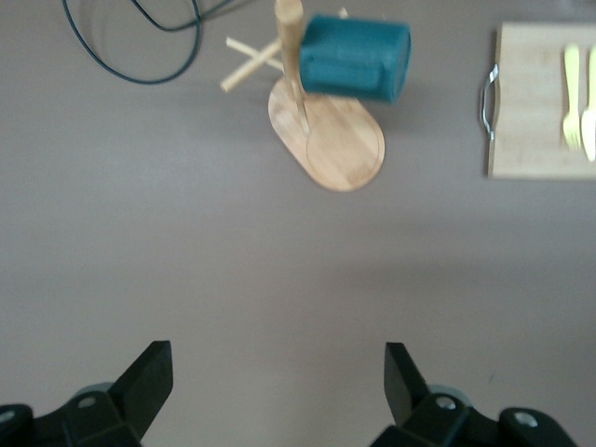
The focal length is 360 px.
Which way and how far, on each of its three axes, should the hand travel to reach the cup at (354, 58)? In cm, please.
Seen from the gripper's frame, the fingertips reach the cup at (354, 58) by moving 6.1 centimeters to the right, 20.7 centimeters up and 19.7 centimeters forward.
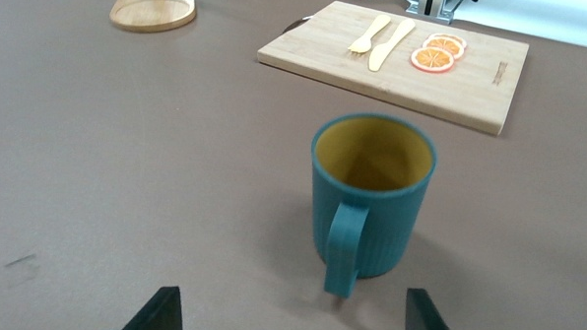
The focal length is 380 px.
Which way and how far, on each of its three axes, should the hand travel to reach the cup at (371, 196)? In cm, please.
Seen from the gripper's frame, the fingertips reach the cup at (371, 196) by moving 4.2 centimeters to the right, 3.9 centimeters up and 6.5 centimeters forward.
